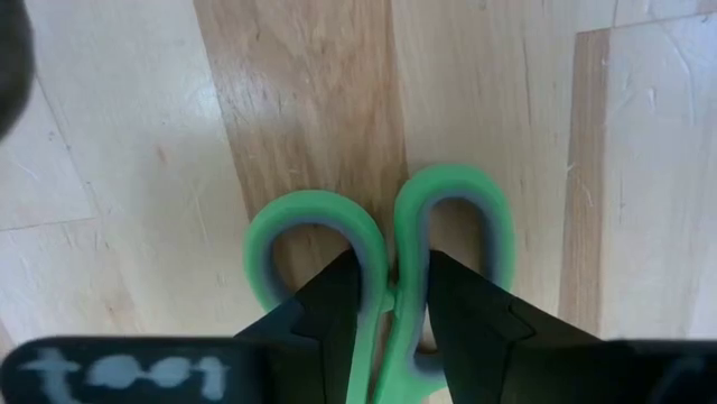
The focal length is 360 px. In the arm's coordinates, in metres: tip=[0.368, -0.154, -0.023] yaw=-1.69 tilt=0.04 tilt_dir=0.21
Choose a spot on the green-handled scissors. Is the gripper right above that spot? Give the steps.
Green-handled scissors: pixel (385, 269)
Going straight down, the gripper lands at: (394, 268)
Offset right in the picture ≈ -0.003 m
Offset up in the picture ≈ 0.010 m
Picture right, in the arm's axes = (cos(yaw), sin(yaw)) = (cos(-1.69), sin(-1.69)) = (-0.119, -0.993)
Picture up, in the arm's axes = (-sin(yaw), cos(yaw)) = (0.993, -0.119)
Move = offset right * picture right + offset up * picture up = -0.003 * (-0.119, -0.993) + 0.010 * (0.993, -0.119) = (0.010, 0.002) m
Target = tip + move = (0.368, -0.154) + (0.010, 0.002) = (0.378, -0.152) m
Distance to move = sqrt(0.010^2 + 0.002^2) = 0.010 m
Lined up (within 0.02 m)? 0.010 < 0.02, so yes
